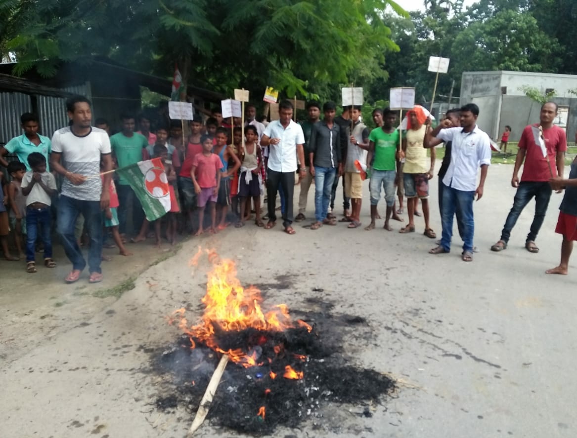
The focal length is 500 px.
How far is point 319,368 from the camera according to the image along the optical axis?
11.8ft

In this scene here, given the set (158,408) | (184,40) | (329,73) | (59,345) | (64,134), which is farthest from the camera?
(329,73)

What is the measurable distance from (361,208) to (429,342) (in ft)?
19.4

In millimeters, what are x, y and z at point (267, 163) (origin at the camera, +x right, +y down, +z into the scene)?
(-330, -879, 7926)

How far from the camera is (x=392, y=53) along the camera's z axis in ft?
112

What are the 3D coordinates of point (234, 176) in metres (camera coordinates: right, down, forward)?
(-0.87, -0.69, 7.97)

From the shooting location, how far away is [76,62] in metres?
8.37

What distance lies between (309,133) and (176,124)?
2593mm

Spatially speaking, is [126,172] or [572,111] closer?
[126,172]

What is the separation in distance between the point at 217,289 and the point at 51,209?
306 centimetres

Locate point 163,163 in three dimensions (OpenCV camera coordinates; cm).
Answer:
(-175, -77, 698)

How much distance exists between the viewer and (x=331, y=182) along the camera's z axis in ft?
26.6

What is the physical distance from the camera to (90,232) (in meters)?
5.64

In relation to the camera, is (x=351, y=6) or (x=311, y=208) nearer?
(x=351, y=6)

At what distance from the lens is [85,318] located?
463 cm

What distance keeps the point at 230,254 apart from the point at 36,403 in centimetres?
357

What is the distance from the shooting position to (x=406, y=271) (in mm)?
5898

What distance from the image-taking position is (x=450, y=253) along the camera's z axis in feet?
21.6

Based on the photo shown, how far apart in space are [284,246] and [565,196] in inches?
139

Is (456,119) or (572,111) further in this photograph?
(572,111)

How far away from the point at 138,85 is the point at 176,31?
7045mm

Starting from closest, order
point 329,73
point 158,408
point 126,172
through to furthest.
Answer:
point 158,408 < point 126,172 < point 329,73

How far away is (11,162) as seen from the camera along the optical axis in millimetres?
6520
